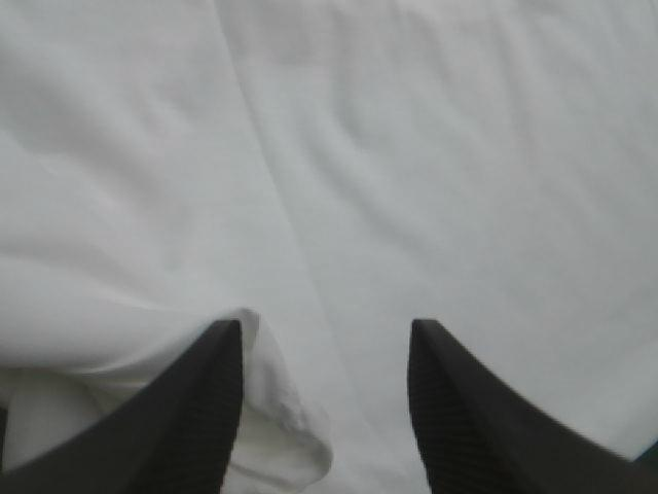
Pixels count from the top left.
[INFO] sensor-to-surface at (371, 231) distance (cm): 22.6
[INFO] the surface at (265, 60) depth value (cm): 21.8
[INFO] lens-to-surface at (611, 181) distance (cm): 27.6
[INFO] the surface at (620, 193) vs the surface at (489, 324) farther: surface at (620, 193)
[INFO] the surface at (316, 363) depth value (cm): 20.9
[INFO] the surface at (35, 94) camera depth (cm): 17.8
